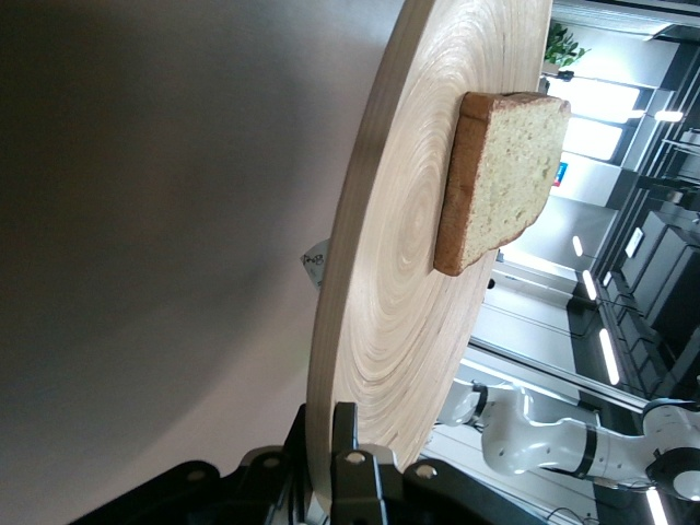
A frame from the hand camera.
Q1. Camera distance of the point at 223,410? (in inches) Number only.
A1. 14.6

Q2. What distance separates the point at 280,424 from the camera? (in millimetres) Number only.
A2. 528

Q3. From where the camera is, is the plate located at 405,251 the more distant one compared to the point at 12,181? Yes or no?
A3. Yes

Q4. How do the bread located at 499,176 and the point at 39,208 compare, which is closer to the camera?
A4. point at 39,208

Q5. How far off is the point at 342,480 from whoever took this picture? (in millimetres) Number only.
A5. 108

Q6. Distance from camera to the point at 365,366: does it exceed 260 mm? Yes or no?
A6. No

